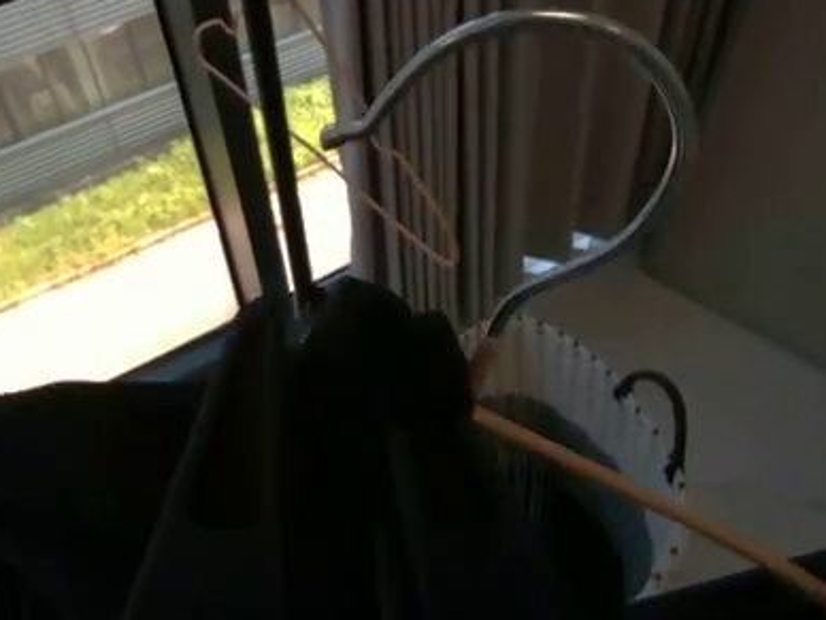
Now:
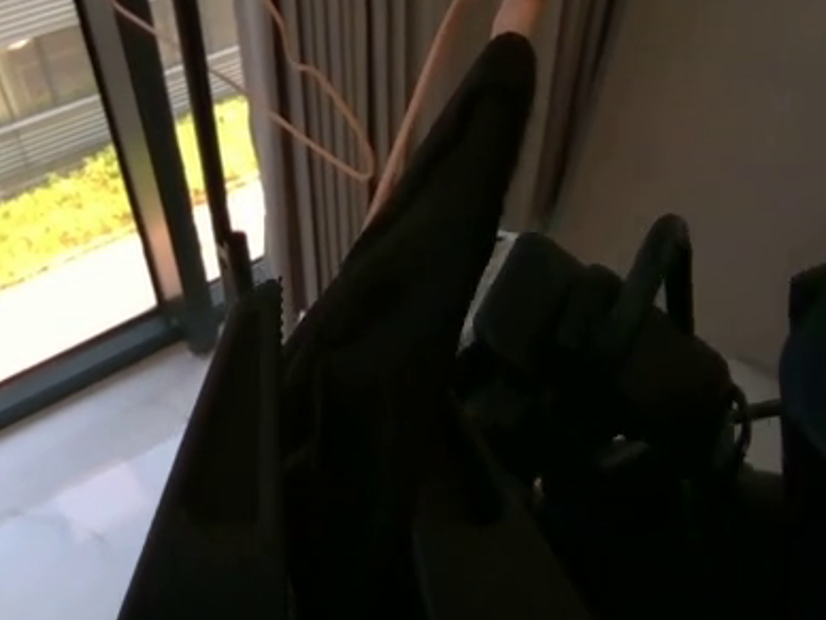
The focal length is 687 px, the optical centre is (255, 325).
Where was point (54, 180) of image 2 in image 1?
[142, 163]
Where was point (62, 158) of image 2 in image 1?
[151, 141]
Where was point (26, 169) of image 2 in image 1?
[116, 153]
